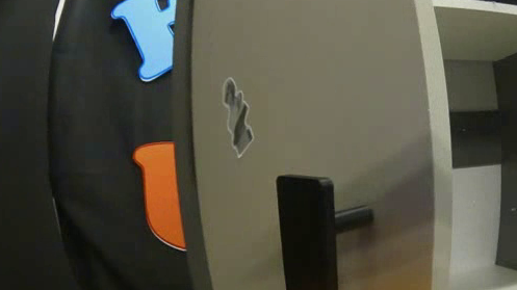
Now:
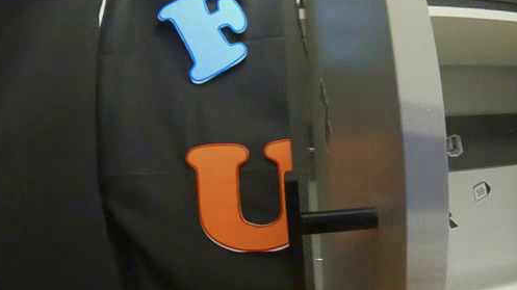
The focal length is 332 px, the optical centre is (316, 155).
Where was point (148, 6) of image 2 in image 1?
[103, 5]
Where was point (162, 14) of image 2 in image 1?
[116, 12]
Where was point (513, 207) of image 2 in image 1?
[469, 212]
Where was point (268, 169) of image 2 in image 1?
hidden
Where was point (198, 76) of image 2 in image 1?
[146, 74]
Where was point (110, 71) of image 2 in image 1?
[65, 70]
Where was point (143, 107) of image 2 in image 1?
[94, 106]
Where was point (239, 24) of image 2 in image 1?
hidden
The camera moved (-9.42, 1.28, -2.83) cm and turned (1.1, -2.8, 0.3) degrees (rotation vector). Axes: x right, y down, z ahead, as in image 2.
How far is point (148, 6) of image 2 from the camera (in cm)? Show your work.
In image 1: (103, 5)
Lens distortion: too large to triangulate
Depth by eye ≈ 81.4 cm
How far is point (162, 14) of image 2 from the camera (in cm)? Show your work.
In image 1: (116, 12)
Lens distortion: too large to triangulate
Depth by eye ≈ 81.4 cm
